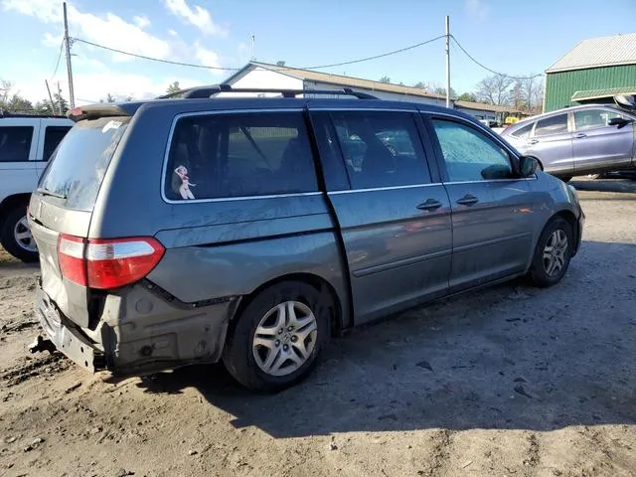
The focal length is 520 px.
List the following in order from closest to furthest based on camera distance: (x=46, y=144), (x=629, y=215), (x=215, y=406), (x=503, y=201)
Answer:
1. (x=215, y=406)
2. (x=503, y=201)
3. (x=46, y=144)
4. (x=629, y=215)

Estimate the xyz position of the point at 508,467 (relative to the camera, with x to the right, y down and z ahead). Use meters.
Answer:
(0.96, 1.15, 2.63)

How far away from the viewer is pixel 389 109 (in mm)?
4059

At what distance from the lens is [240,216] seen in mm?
3035

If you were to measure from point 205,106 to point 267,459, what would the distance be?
2.03m

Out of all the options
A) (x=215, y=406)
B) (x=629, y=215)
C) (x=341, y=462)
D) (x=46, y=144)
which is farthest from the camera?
(x=629, y=215)

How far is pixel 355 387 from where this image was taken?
3.45m

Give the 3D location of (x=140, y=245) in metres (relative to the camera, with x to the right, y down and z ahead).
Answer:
(-0.91, 0.04, 2.69)

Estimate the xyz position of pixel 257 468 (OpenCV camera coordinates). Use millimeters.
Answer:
(-307, 1175, 2666)

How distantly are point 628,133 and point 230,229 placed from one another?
36.8ft

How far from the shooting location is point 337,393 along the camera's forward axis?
11.1 feet

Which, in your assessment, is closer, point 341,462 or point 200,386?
point 341,462

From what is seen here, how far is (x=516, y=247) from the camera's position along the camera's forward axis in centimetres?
482

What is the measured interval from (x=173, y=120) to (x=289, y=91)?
1087mm

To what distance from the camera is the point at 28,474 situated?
2648mm

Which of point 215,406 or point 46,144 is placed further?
point 46,144

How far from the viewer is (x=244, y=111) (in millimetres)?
3293

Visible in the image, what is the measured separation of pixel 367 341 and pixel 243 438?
1.53 metres

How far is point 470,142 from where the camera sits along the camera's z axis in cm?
463

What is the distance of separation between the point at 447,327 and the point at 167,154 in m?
2.74

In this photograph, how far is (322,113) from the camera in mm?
3635

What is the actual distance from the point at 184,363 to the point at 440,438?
4.90ft

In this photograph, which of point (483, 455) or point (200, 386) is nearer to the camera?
point (483, 455)
